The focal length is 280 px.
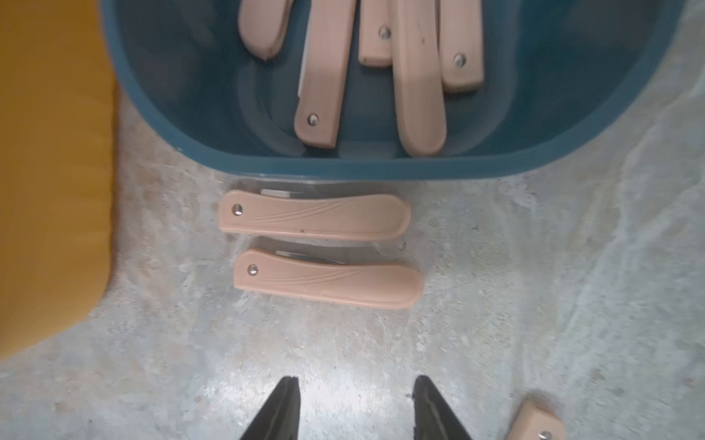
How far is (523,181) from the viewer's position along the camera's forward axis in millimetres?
146

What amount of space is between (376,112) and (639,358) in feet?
0.603

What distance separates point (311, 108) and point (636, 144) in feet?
0.537

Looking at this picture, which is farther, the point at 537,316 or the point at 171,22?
the point at 537,316

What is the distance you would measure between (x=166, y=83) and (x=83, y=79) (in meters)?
0.072

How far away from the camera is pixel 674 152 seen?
0.138 metres

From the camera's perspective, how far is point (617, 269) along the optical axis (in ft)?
0.468

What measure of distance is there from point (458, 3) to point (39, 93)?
0.597ft

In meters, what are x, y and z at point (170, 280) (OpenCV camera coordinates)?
(-0.109, 0.034, 0.166)

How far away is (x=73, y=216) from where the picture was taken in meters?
0.133

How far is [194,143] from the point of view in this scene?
90 mm

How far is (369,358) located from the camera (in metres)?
0.157

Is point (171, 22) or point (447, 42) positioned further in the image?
point (447, 42)

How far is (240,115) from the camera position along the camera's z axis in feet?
0.470

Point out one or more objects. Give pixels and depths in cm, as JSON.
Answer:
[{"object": "bare grey marble-look tabletop", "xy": [570, 310], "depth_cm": 14.6}, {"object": "dark blue plastic tub", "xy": [162, 108], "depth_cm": 9.3}]

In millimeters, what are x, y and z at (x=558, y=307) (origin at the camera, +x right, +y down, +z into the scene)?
(110, 44, 146)

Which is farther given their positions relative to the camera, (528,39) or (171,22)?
(528,39)

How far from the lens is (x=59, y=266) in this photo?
127mm
